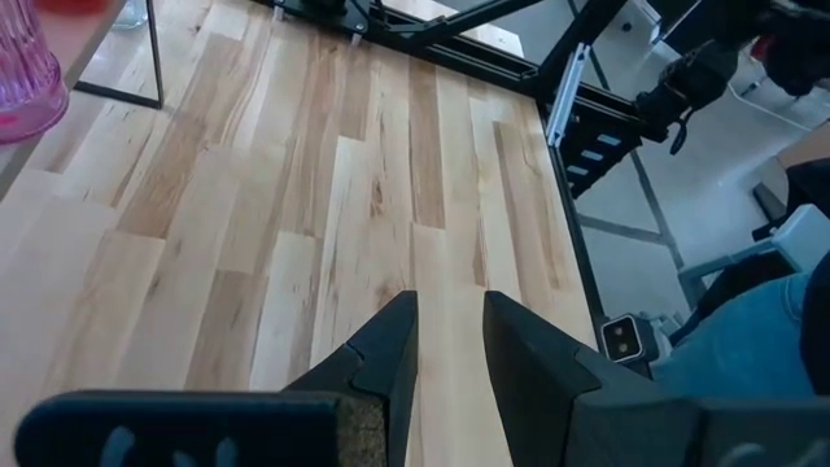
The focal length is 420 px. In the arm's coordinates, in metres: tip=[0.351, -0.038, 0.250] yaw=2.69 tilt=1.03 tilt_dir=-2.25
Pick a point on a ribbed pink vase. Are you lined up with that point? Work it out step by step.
Ribbed pink vase: at (33, 90)
Spot straight below the gripper: (306, 460)
Error right in the image: about -0.176 m
Error up in the image: about 0.125 m
Image right, in the arm's axes = (cos(yaw), sin(yaw)) = (cos(2.69), sin(2.69)) = (-0.900, 0.436)
Image up, in the arm's axes = (-sin(yaw), cos(yaw)) = (-0.436, -0.900)
Move = error right * image right + error up * image up = -0.176 * (-0.900, 0.436) + 0.125 * (-0.436, -0.900) = (0.104, -0.189) m
Target = tip + move = (0.351, -0.038) + (0.104, -0.189) = (0.455, -0.227) m
Length of the move = sqrt(0.104^2 + (-0.189)^2) = 0.216 m
Lined up (within 0.02 m)? 0.216 >= 0.02, so no
